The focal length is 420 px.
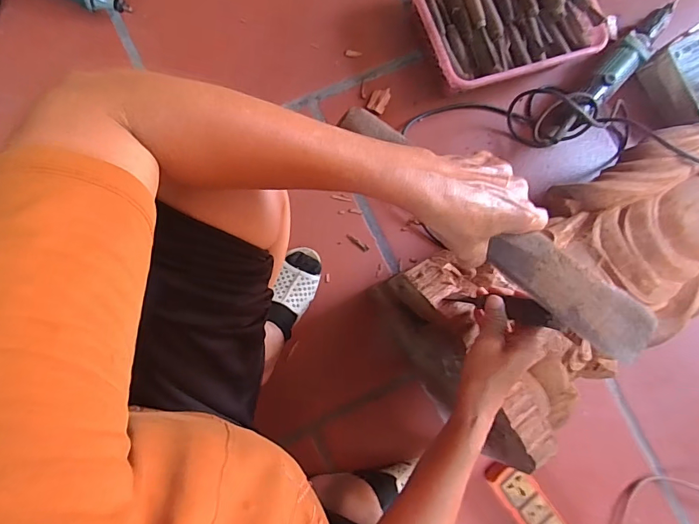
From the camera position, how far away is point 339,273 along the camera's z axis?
736mm

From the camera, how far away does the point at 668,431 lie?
0.869 meters

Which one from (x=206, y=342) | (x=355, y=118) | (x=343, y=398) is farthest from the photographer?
(x=343, y=398)

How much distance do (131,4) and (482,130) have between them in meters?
0.671

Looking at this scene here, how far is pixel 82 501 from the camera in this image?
0.111 m

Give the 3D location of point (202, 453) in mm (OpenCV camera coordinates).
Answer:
(-91, 118, 247)

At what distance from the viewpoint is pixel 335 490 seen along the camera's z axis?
60.1 cm

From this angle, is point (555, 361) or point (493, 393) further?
point (555, 361)

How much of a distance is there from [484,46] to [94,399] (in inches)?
33.62

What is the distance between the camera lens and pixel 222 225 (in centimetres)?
33.2

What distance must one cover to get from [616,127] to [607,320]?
2.197ft

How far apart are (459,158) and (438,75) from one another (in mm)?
558

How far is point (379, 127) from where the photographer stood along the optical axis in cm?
34.4

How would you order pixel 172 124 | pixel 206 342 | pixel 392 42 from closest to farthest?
1. pixel 172 124
2. pixel 206 342
3. pixel 392 42

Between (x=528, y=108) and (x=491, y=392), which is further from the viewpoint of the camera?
(x=528, y=108)

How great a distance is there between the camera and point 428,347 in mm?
632

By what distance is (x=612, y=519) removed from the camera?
0.779 m

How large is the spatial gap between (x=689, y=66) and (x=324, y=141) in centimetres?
91.3

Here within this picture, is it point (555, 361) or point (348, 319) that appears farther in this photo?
point (348, 319)

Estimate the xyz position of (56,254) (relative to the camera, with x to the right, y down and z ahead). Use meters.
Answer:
(-0.111, -0.003, 0.147)

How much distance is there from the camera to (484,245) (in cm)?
36.0

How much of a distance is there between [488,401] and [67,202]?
40.1 cm

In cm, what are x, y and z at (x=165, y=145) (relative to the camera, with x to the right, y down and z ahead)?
(-11.0, -6.9, 24.1)
